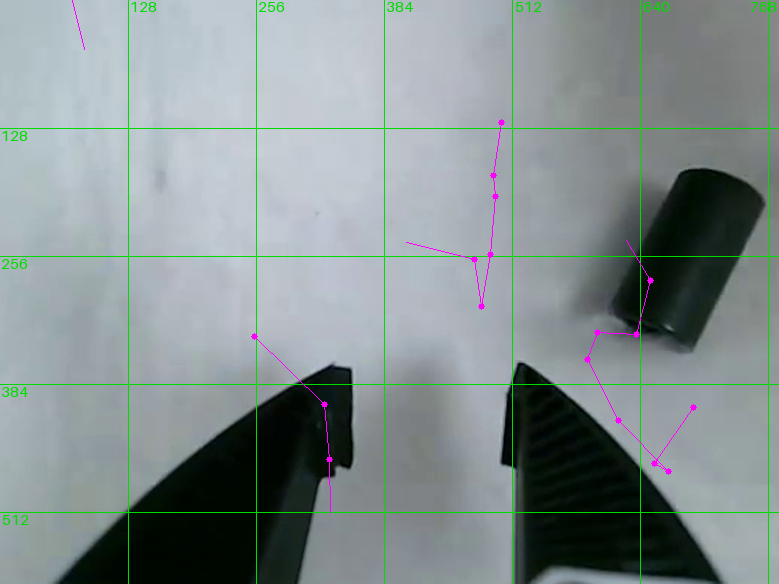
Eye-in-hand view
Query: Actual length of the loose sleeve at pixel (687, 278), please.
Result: Approx. 3 centimeters.
